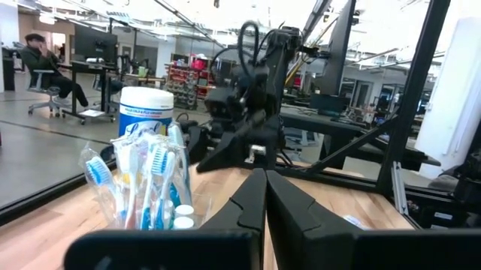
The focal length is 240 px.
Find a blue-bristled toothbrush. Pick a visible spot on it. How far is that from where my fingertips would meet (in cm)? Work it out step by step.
Where the fingertips would meet: pixel (265, 179), depth ≈ 11.0 cm
Blue-bristled toothbrush: pixel (99, 172), depth ≈ 24.7 cm
Forward = object depth - fingertip depth = 24.7 - 11.0 = 13.7 cm
Right of the fingertips ≈ -15.6 cm
Down from the fingertips ≈ 1.8 cm
Total distance = sqrt(forward^2 + right^2 + down^2) = sqrt(13.7^2 + (-15.6)^2 + 1.8^2) = 20.8 cm
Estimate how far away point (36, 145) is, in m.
2.335
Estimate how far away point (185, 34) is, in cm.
424.0
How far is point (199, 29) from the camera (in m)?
4.185
